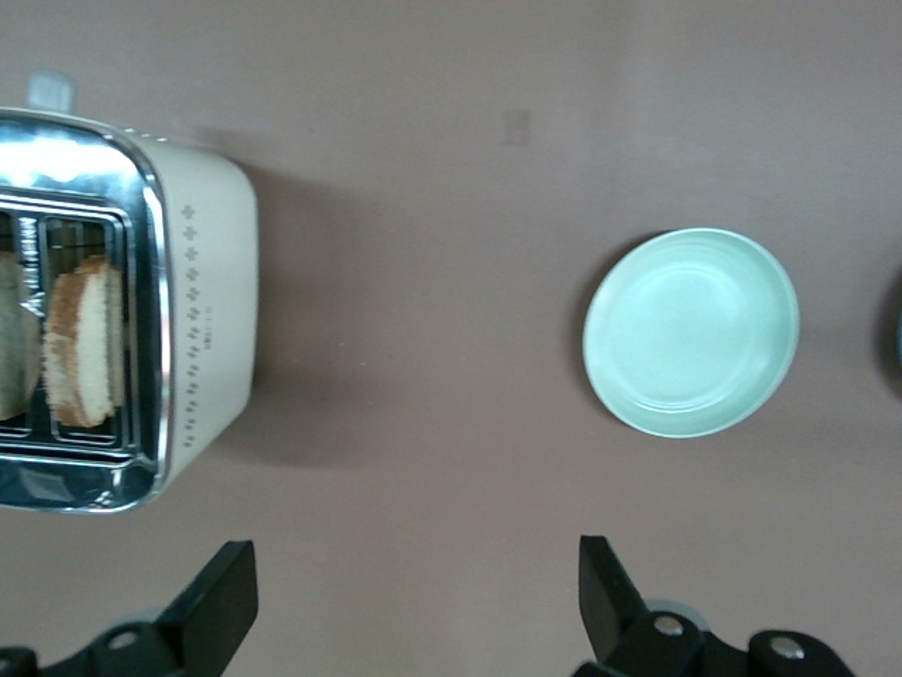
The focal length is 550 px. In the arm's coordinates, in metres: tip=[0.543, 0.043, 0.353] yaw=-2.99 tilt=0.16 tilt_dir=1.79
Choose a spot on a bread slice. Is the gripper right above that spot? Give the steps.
Bread slice: pixel (82, 337)
Spot straight below the gripper: (439, 317)
Offset right in the picture ≈ -0.191 m
Offset up in the picture ≈ 0.036 m (measured in the arm's xy plane; from this camera angle, the point appears below the landing spot)
Picture right, in the arm's axes = (cos(yaw), sin(yaw)) = (cos(-2.99), sin(-2.99)) = (-0.989, -0.151)
Picture up, in the arm's axes = (-sin(yaw), cos(yaw)) = (0.151, -0.989)
Move = offset right × picture right + offset up × picture up = -0.191 × (-0.989, -0.151) + 0.036 × (0.151, -0.989) = (0.194, -0.007) m
Target = tip + move = (0.543, 0.043) + (0.194, -0.007) = (0.737, 0.036) m
Distance to move = √(0.194² + (-0.007)²) = 0.194 m
Lined up (within 0.02 m)? 0.194 ≥ 0.02, so no
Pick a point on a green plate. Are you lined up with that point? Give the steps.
Green plate: pixel (691, 334)
Spot straight below the gripper: (439, 317)
Offset right in the picture ≈ 0.238 m
Offset up in the picture ≈ -0.022 m
Picture right, in the arm's axes = (cos(yaw), sin(yaw)) = (cos(-2.99), sin(-2.99)) = (-0.989, -0.151)
Picture up, in the arm's axes = (-sin(yaw), cos(yaw)) = (0.151, -0.989)
Move = offset right × picture right + offset up × picture up = 0.238 × (-0.989, -0.151) + (-0.022) × (0.151, -0.989) = (-0.239, -0.014) m
Target = tip + move = (0.543, 0.043) + (-0.239, -0.014) = (0.304, 0.029) m
Distance to move = √((-0.239)² + (-0.014)²) = 0.239 m
Lined up (within 0.02 m)? 0.239 ≥ 0.02, so no
